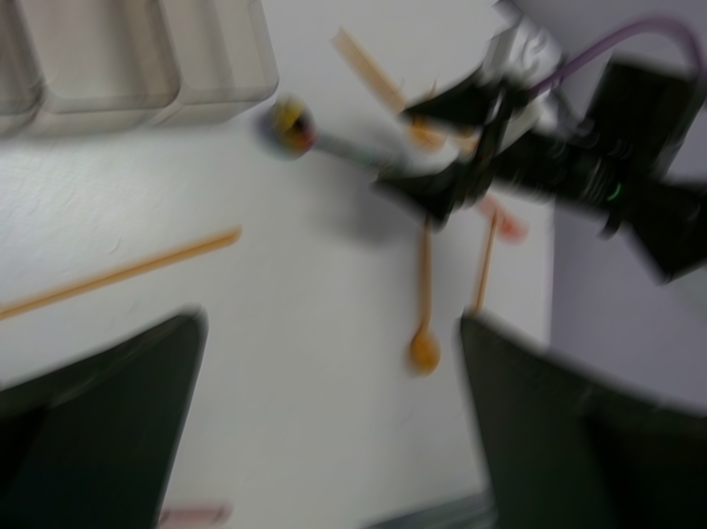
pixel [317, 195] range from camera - 0.454 m
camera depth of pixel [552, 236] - 0.854 m
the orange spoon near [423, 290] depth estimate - 0.553 m
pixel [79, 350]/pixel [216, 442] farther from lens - pixel [216, 442]
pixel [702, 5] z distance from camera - 0.684 m
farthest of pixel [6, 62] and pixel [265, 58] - pixel [265, 58]
